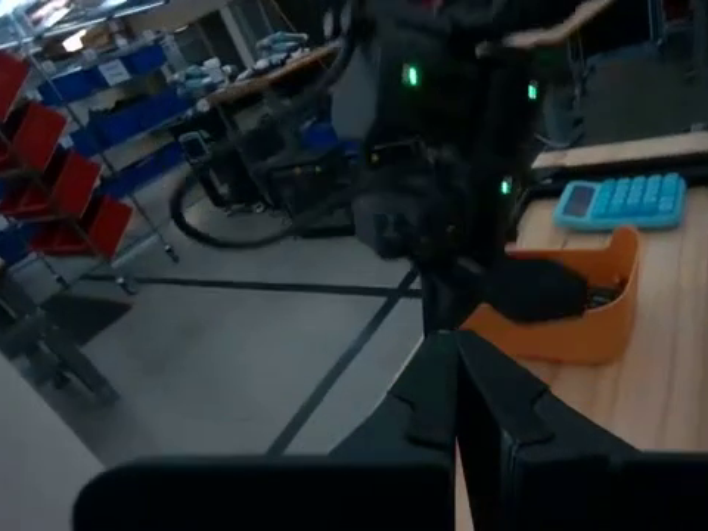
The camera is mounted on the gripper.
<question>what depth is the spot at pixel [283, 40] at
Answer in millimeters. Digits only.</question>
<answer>3601</answer>
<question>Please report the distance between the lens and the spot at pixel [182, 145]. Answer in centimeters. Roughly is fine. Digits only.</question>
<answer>387</answer>
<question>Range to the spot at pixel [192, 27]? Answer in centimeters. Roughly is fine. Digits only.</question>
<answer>479</answer>
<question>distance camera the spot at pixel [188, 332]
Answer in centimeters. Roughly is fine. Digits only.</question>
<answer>278</answer>
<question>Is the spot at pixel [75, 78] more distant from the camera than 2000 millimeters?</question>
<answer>yes</answer>
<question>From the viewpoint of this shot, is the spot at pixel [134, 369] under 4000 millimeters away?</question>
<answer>yes</answer>
